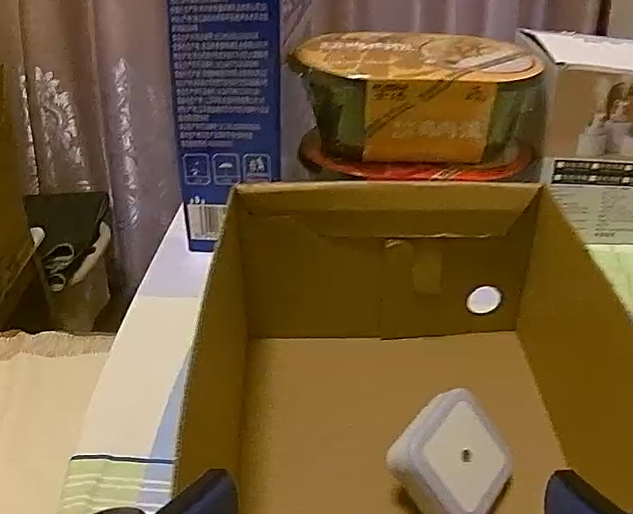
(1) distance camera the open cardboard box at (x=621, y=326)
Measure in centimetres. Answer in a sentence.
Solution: The open cardboard box at (x=621, y=326) sits 30.9 centimetres from the camera.
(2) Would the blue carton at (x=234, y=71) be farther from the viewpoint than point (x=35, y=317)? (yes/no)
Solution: No
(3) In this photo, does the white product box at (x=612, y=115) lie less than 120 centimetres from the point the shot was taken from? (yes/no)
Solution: Yes
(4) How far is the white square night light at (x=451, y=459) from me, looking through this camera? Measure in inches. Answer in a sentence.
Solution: Relative to the camera, the white square night light at (x=451, y=459) sits at a depth of 13.2 inches.
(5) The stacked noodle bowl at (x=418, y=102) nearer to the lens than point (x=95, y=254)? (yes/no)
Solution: Yes
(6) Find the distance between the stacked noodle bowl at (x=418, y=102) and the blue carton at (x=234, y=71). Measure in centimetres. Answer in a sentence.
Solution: The actual distance between the stacked noodle bowl at (x=418, y=102) and the blue carton at (x=234, y=71) is close to 14.6 centimetres.
